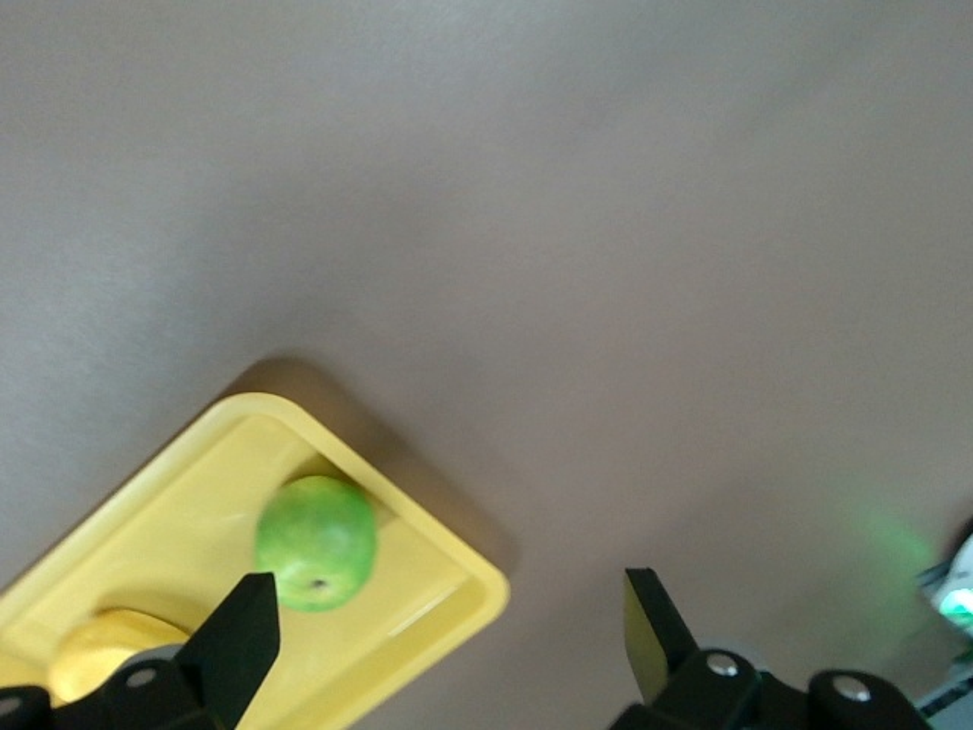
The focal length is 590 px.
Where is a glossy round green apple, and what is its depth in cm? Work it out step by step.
Position in the image: (315, 540)
Edges: (316, 476), (316, 610)
Size in the image = 610 − 476 = 134 px
Physical size ≈ 8.2 cm
Depth = focal length × physical size / size in the image = 590 × 8.2 / 134 = 36.1 cm
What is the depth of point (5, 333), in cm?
33.2
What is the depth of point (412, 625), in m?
0.476
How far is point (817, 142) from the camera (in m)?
0.367
